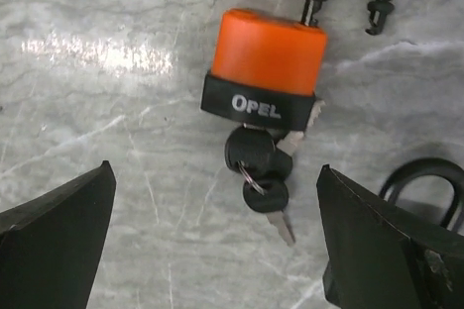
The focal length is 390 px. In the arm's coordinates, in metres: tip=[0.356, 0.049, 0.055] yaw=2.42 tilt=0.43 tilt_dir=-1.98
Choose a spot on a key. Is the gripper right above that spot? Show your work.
Key: pixel (260, 173)
Where the gripper would land: (226, 138)
Gap right in the image ≈ 0.015 m
Gap up in the image ≈ -0.019 m
Image right, in the arm's axes = (cos(yaw), sin(yaw)) = (cos(2.42), sin(2.42)) = (-0.751, 0.661)
Image up, in the arm's axes = (-sin(yaw), cos(yaw)) = (-0.661, -0.751)
Move = gap right × image right + gap up × image up = 0.015 × (-0.751, 0.661) + (-0.019) × (-0.661, -0.751) = (0.001, 0.024) m
Goal = tip + move = (0.356, 0.049) + (0.001, 0.024) = (0.357, 0.073) m
Length of the move = √(0.001² + 0.024²) = 0.024 m
Lined up (within 0.02 m)? 0.024 ≥ 0.02, so no
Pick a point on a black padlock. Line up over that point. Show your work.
Black padlock: pixel (429, 182)
Where the gripper would land: (226, 138)
Gap right in the image ≈ 0.098 m
Gap up in the image ≈ -0.026 m
Image right, in the arm's axes = (cos(yaw), sin(yaw)) = (cos(2.42), sin(2.42)) = (-0.751, 0.661)
Image up, in the arm's axes = (-sin(yaw), cos(yaw)) = (-0.661, -0.751)
Move = gap right × image right + gap up × image up = 0.098 × (-0.751, 0.661) + (-0.026) × (-0.661, -0.751) = (-0.056, 0.084) m
Goal = tip + move = (0.356, 0.049) + (-0.056, 0.084) = (0.300, 0.133) m
Length of the move = √((-0.056)² + 0.084²) = 0.101 m
Lined up to begin with (within 0.02 m)? 0.101 ≥ 0.02, so no
